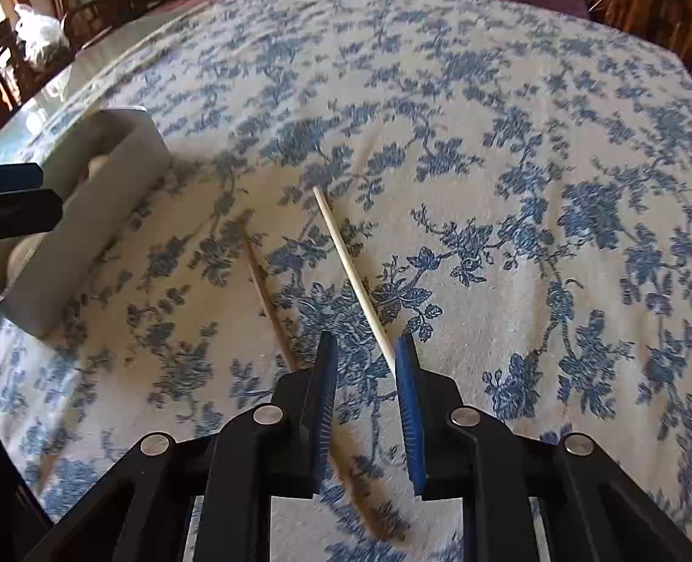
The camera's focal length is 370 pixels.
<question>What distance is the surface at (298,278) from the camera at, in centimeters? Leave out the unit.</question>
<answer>21.4</answer>
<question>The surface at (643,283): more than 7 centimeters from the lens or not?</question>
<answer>Yes</answer>
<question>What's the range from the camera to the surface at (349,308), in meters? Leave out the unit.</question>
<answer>0.199</answer>
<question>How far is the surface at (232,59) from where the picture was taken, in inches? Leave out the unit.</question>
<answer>15.8</answer>
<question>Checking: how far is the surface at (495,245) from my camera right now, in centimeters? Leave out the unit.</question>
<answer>20.6</answer>
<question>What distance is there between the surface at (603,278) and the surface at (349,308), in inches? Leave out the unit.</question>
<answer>5.9</answer>
